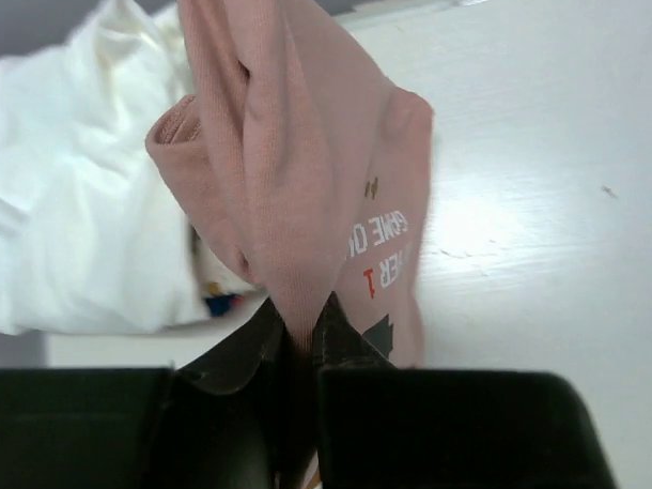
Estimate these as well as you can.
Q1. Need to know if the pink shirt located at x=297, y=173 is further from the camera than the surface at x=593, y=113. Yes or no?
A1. No

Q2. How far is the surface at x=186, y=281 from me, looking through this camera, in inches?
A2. Its depth is about 10.6in.

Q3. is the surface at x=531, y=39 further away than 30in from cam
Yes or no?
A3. No

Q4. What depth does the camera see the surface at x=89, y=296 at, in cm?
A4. It's about 27.9cm away.

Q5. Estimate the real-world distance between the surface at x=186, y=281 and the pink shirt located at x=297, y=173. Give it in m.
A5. Somewhere around 0.166m.

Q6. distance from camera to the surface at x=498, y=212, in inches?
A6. 12.8in or so.

